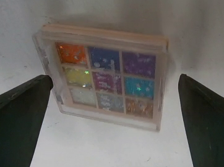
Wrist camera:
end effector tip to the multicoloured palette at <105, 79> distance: 0.005 meters.
